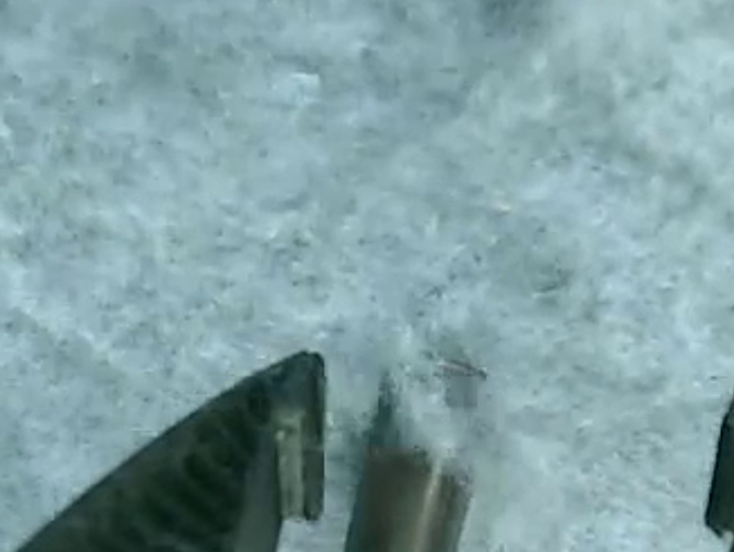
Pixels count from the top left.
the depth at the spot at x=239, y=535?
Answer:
about 0.097 meters
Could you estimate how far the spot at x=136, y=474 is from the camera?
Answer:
about 0.102 meters
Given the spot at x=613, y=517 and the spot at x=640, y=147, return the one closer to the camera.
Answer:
the spot at x=640, y=147
